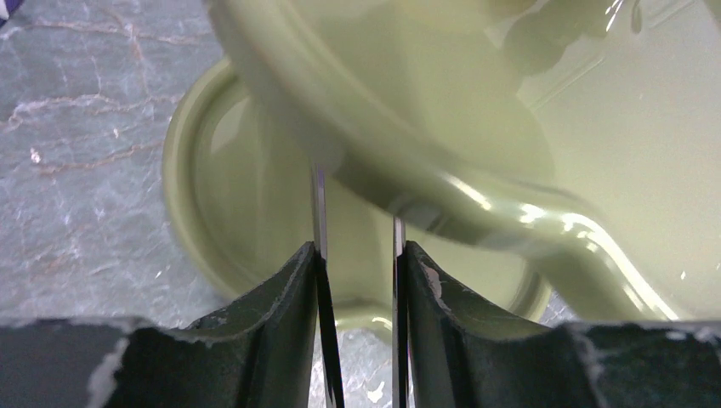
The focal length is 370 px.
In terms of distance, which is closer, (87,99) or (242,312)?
(242,312)

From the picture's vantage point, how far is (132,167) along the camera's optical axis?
0.175m

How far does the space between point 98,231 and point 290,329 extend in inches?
5.14

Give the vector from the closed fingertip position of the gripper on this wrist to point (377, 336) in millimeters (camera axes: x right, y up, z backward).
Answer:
(8, -53, -51)

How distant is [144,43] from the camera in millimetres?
191

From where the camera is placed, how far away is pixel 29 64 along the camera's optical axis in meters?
0.168

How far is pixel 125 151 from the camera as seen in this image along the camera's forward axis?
0.175m

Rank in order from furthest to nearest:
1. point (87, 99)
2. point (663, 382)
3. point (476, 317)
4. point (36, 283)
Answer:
point (87, 99), point (36, 283), point (476, 317), point (663, 382)

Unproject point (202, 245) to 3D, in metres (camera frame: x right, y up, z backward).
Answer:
(-0.076, -0.018, -0.170)

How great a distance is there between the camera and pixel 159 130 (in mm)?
184

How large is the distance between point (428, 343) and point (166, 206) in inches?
5.77

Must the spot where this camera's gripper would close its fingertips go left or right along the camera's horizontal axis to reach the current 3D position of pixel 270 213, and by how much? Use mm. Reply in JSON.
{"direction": "left", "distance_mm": 41}

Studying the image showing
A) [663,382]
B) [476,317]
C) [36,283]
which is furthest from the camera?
[36,283]

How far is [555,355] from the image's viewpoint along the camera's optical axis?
3.7cm

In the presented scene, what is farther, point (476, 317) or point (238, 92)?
point (238, 92)

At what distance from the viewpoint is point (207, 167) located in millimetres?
175

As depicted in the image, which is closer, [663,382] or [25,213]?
[663,382]

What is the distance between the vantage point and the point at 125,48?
18.7 cm

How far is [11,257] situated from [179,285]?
64 millimetres

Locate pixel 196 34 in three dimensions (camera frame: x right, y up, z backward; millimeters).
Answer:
(-95, 96, -204)

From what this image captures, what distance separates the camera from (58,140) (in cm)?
16.5

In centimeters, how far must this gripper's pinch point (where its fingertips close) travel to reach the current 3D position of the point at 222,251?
7.0

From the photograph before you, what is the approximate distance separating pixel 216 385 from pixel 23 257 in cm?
15.7

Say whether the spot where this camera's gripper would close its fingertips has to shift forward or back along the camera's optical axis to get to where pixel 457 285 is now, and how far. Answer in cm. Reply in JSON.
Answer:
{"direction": "back", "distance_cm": 5.1}

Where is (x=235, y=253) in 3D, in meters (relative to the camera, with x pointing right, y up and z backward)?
(-0.062, -0.023, -0.173)

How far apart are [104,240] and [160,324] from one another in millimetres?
45

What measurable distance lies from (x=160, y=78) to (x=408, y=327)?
175 mm
